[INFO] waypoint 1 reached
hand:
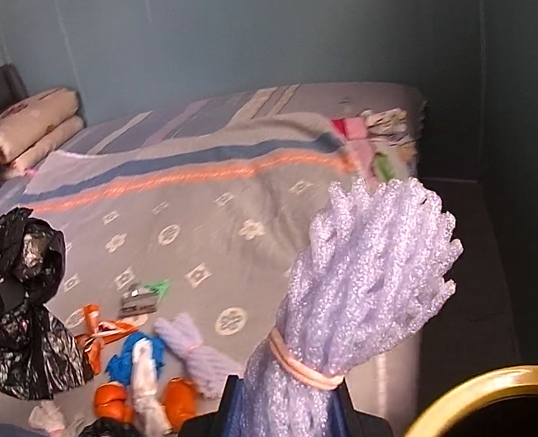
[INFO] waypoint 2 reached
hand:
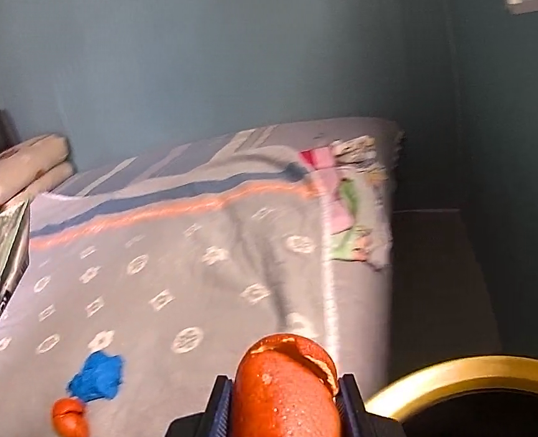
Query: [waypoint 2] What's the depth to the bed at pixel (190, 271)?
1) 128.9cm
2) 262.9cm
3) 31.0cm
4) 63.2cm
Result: 4) 63.2cm
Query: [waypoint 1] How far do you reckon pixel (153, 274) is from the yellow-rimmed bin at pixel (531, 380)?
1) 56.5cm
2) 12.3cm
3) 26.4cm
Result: 1) 56.5cm
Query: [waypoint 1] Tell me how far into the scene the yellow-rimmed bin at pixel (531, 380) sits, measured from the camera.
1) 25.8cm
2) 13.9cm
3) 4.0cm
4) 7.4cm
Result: 1) 25.8cm
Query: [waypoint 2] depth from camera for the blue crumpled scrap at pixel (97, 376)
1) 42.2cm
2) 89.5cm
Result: 1) 42.2cm
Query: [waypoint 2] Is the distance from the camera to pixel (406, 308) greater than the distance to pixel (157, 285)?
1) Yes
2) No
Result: 1) Yes
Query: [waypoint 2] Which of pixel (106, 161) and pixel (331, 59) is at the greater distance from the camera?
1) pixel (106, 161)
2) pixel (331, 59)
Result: 1) pixel (106, 161)
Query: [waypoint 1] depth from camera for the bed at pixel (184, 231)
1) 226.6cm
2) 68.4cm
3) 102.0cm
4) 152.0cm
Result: 2) 68.4cm
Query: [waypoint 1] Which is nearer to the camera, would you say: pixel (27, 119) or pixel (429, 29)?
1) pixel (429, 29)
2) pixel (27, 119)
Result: 1) pixel (429, 29)
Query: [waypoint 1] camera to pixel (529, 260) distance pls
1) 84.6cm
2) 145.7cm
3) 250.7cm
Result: 1) 84.6cm
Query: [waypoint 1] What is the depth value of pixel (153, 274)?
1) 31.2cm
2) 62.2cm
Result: 2) 62.2cm
